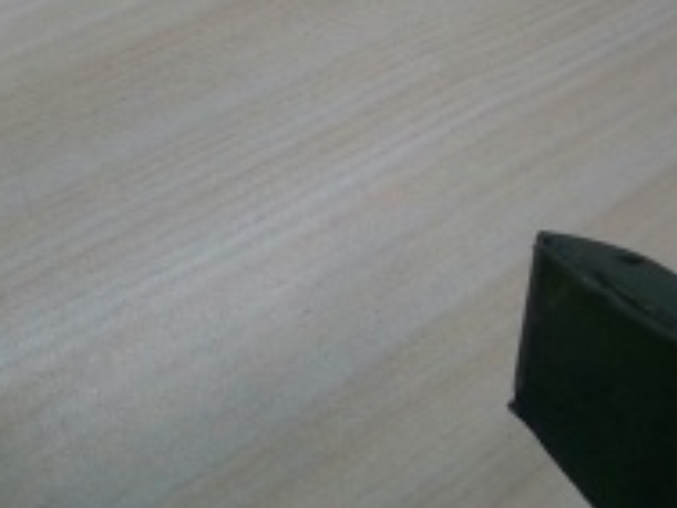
the surface at (192, 304) depth ... 5.2 in
the surface at (185, 102) z distance from camera ... 6.0 in
the surface at (581, 434) z distance from camera ... 3.7 in
the surface at (167, 480) depth (from camera) ... 4.6 in
the surface at (588, 127) depth (from camera) ... 7.1 in
the surface at (473, 488) observed depth ... 5.2 in
range to the surface at (163, 293) ... 5.2 in
